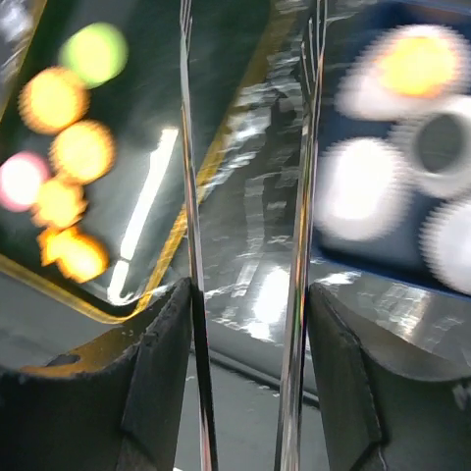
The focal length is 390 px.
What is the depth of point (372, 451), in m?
0.070
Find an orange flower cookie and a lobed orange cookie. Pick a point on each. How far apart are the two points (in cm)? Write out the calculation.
Orange flower cookie: at (60, 205), depth ≈ 32.9 cm
Lobed orange cookie: at (53, 100), depth ≈ 31.8 cm
Gap in the image plane ≈ 8.7 cm
Depth gap = 32.9 − 31.8 = 1.1 cm
Straight-line distance = √(gap in the image plane² + depth gap²) = √(8.7² + 1.1²) = 8.8 cm
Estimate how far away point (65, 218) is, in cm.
33.1
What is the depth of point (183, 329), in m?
0.125
